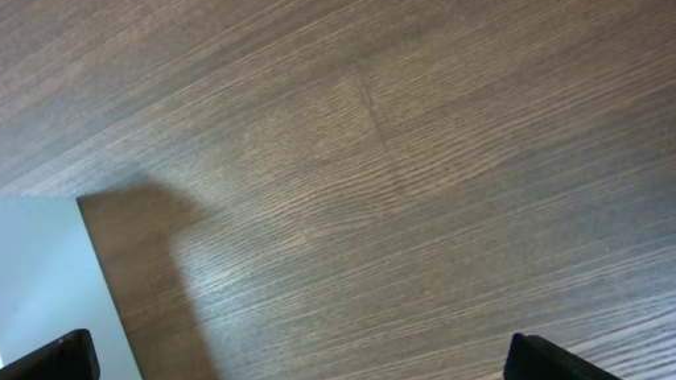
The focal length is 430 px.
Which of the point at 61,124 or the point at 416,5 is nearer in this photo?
the point at 416,5

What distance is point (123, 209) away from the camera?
1.071ft

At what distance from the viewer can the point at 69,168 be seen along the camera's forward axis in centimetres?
33.6

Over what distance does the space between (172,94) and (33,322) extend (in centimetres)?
18.2

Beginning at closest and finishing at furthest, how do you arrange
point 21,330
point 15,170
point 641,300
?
point 21,330
point 641,300
point 15,170

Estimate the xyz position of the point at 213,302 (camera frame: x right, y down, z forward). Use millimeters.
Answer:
(-93, 83, 311)

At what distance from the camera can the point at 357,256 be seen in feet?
0.97

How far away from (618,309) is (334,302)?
17.5 centimetres

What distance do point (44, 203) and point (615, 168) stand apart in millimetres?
389

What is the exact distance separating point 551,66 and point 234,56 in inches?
8.57

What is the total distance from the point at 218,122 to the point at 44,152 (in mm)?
158

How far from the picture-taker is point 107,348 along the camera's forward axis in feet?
0.97

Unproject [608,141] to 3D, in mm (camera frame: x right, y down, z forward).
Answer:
(167, -30, 274)

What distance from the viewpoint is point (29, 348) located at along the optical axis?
0.24 metres

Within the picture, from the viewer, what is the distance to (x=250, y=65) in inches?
12.39

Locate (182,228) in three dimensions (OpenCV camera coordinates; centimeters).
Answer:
(-11.8, 2.9, 31.7)

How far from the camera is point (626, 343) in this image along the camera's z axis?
0.875 feet

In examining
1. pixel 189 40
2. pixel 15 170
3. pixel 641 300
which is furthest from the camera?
pixel 15 170

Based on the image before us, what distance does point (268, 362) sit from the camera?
0.989 feet

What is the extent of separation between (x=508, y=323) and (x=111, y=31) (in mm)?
367

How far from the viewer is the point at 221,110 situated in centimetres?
31.7

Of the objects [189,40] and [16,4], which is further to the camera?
[16,4]

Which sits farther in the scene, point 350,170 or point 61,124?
point 61,124
